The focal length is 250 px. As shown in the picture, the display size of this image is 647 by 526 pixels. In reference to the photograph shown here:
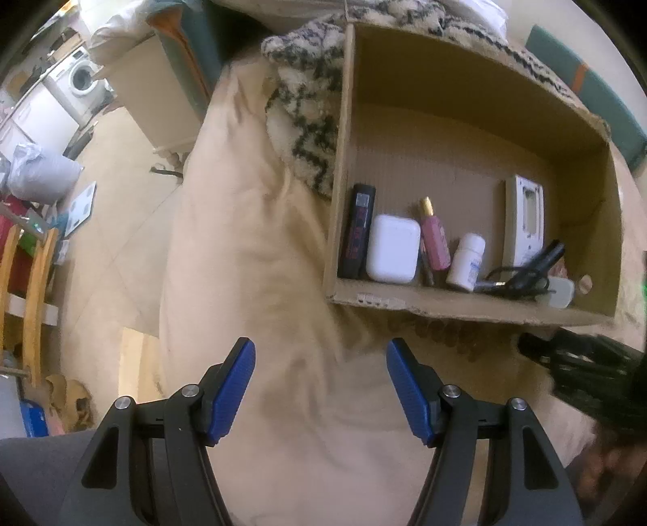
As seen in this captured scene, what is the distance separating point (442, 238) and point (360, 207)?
0.245ft

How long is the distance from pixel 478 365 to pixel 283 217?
22.5cm

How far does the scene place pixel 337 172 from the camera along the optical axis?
0.361 ft

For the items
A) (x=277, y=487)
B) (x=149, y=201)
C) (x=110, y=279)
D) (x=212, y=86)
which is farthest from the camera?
(x=149, y=201)

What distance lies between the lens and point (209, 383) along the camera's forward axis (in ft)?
0.257

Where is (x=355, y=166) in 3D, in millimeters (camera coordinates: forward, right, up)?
(207, 31, 98)

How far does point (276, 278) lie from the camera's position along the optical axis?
0.207 metres

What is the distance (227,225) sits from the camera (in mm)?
226

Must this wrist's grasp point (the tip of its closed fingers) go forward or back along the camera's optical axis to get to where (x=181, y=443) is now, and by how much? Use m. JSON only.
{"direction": "back", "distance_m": 0.082}

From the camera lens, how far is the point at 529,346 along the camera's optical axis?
13.1cm

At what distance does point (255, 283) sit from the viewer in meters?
0.207

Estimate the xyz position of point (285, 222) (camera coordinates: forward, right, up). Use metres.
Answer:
(0.221, -0.032, 0.048)

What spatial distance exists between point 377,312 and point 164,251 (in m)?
0.823

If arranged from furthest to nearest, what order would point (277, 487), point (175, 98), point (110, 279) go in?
1. point (110, 279)
2. point (175, 98)
3. point (277, 487)

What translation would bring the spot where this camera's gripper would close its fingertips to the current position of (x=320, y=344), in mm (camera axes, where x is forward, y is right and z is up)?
(60, 0, -20)

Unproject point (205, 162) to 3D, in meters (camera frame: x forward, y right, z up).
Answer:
(0.256, -0.139, 0.137)

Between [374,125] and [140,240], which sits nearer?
[374,125]

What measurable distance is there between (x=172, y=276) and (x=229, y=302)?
0.077 m

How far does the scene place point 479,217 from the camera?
20.1 centimetres

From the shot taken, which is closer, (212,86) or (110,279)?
(212,86)

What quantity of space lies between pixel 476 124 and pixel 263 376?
0.318 meters

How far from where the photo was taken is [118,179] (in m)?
0.873

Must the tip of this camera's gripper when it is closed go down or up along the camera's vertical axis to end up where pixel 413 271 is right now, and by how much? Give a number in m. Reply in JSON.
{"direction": "up", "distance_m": 0.038}

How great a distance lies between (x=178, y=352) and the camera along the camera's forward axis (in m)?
0.193

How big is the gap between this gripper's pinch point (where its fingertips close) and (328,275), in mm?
38

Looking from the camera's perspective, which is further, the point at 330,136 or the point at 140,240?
the point at 140,240

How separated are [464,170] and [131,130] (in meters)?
1.701
